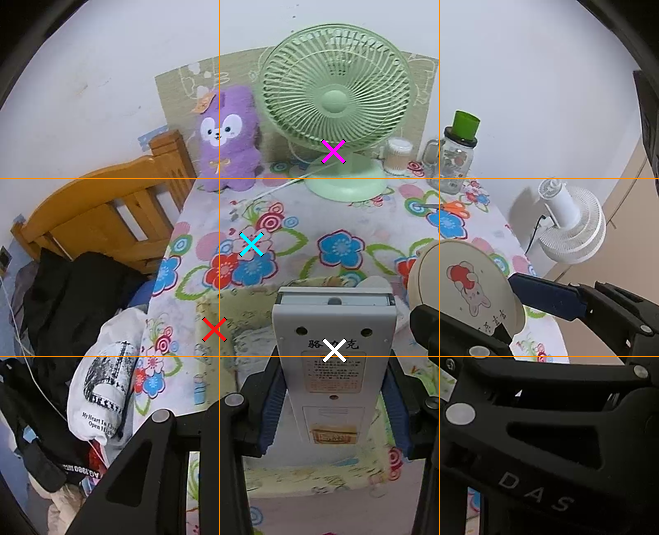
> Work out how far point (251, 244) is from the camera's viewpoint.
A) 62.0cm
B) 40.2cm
B)
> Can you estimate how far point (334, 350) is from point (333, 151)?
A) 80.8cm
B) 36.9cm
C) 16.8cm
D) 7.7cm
B)
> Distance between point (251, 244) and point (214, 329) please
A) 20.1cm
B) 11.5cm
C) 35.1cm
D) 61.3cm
A)
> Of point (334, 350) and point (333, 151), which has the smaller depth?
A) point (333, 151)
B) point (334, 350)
B)
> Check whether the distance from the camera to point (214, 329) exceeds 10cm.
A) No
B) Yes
B)
